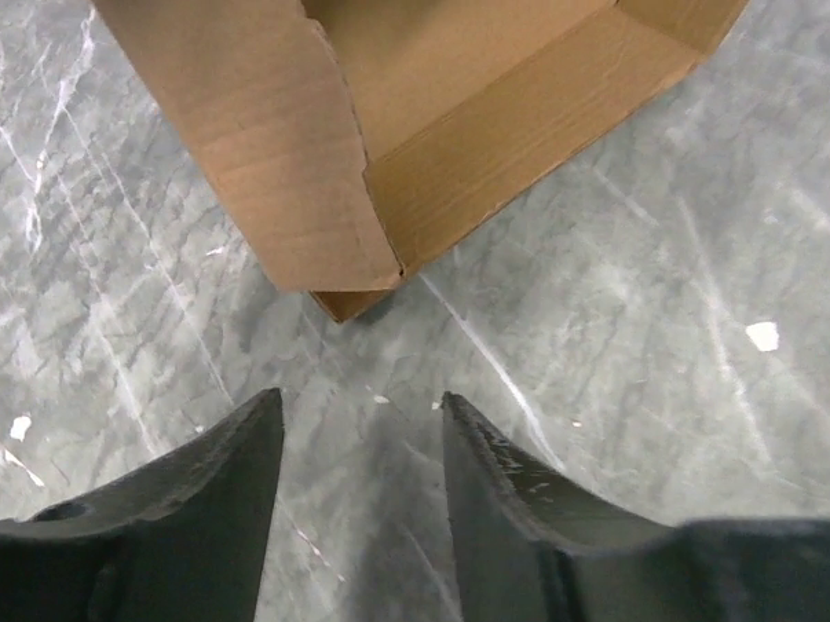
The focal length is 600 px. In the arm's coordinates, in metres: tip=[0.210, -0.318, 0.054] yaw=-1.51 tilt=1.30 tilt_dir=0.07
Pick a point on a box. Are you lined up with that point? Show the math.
Box: at (373, 114)
Where the gripper would land if it went straight down: (373, 440)
Error right in the image ≈ -0.002 m
Error up in the image ≈ 0.122 m
Image right, in the arm's axes = (cos(yaw), sin(yaw)) = (cos(-1.51), sin(-1.51)) = (0.061, -0.998)
Image up, in the arm's axes = (-sin(yaw), cos(yaw)) = (0.998, 0.061)
Move = error right × image right + error up × image up = -0.002 × (0.061, -0.998) + 0.122 × (0.998, 0.061) = (0.122, 0.009) m
Target = tip + move = (0.210, -0.318) + (0.122, 0.009) = (0.332, -0.309) m
Distance to move = √(0.122² + 0.009²) = 0.122 m
Lined up (within 0.02 m)? 0.122 ≥ 0.02, so no
